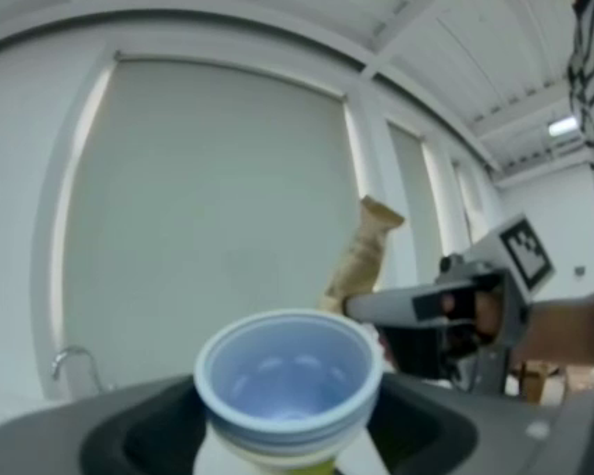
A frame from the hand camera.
| depth of the spot at pixel <363, 210> | 19.2 cm. |
| estimated 3D distance, the spot at pixel <348, 154> to the spot at pixel <359, 268> | 137.4 cm. |
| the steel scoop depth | Steel scoop not found. |
| cup position in the image | <287, 389> |
